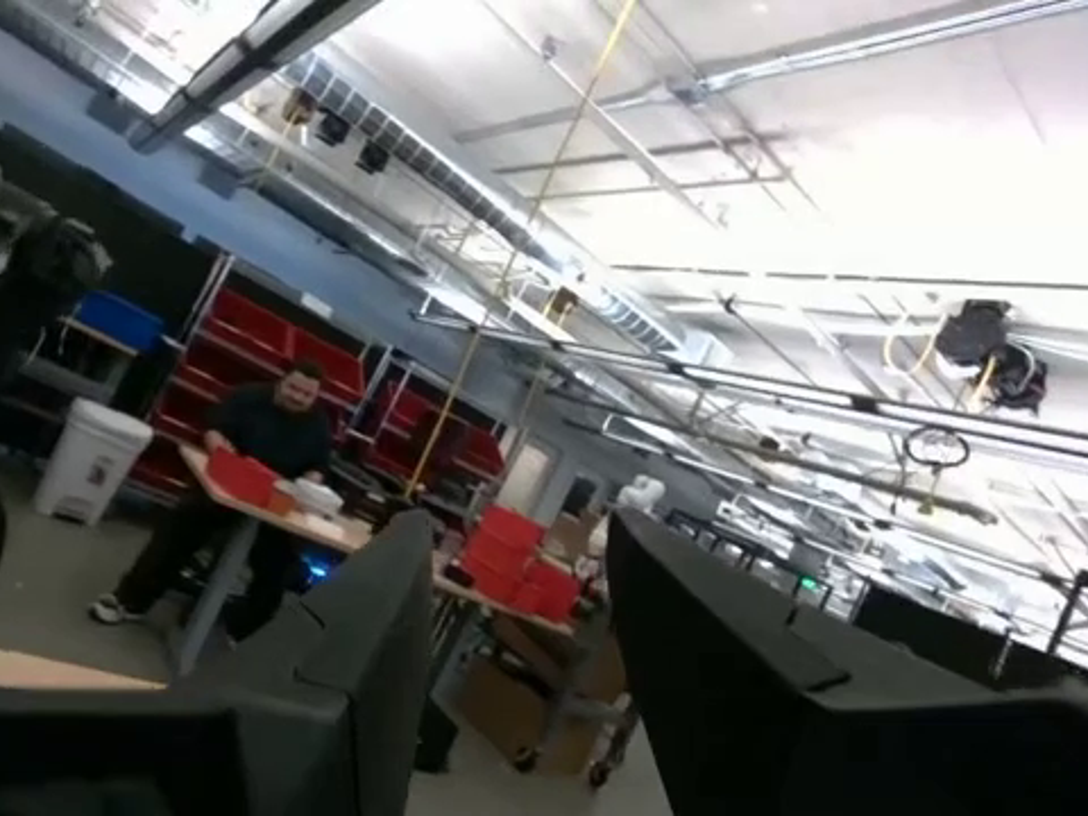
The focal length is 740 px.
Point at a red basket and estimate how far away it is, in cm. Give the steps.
Pixel: (241, 474)
Opposite edges: (206, 465), (272, 489)
Size in pixels = √((272 − 206)² + (489 − 465)²) = 70 px
Physical size ≈ 23.0 cm
Distance from the camera = focal length × physical size / size in pixels = 740 × 23.0 / 70 = 243.1 cm
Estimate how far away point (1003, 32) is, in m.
2.132
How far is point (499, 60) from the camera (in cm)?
333.3
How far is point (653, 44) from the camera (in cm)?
284.8
